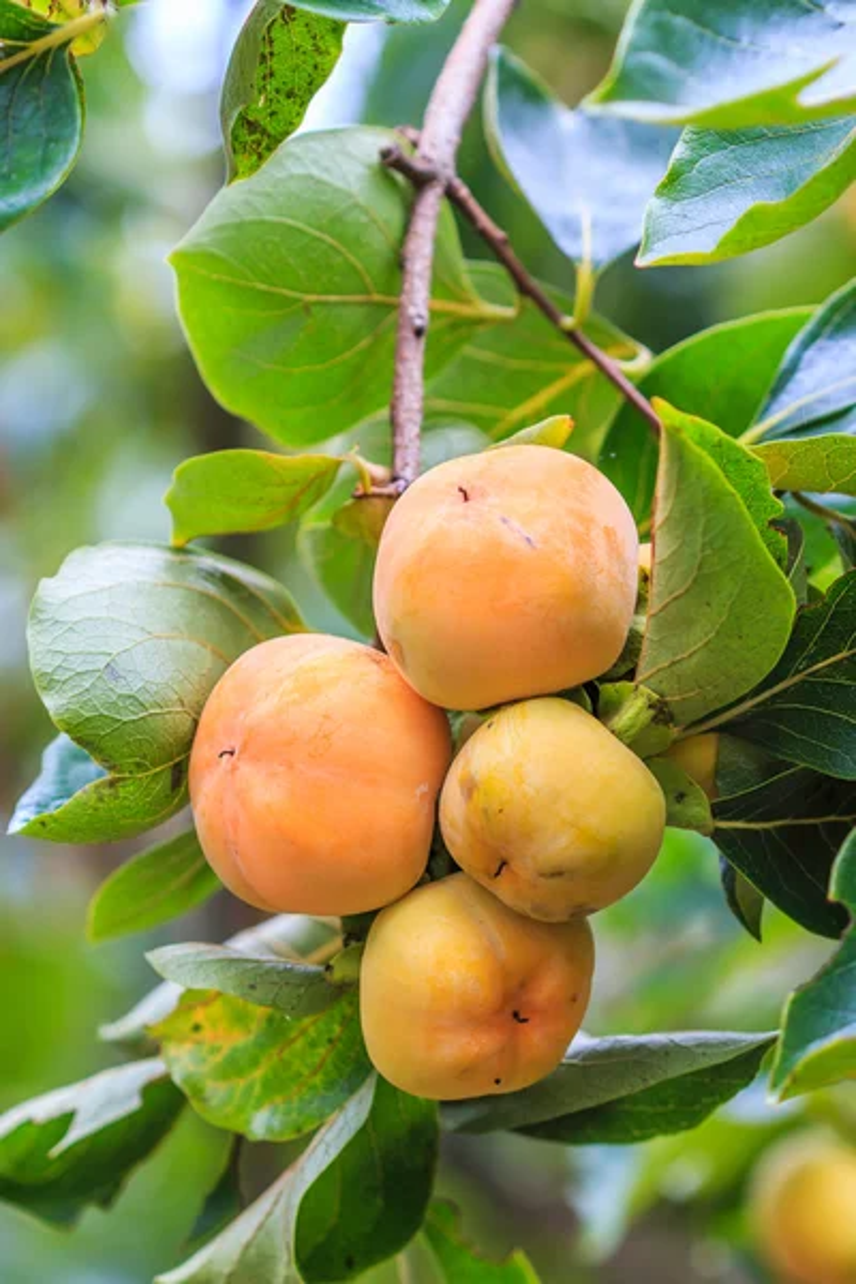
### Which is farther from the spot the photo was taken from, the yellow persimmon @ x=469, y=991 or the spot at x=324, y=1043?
spot at x=324, y=1043

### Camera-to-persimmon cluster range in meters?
0.502

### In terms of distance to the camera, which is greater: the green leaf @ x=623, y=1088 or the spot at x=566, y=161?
spot at x=566, y=161

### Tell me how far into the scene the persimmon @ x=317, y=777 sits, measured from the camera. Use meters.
0.529

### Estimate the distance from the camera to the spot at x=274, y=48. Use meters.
0.572

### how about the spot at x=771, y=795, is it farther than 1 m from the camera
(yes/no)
No

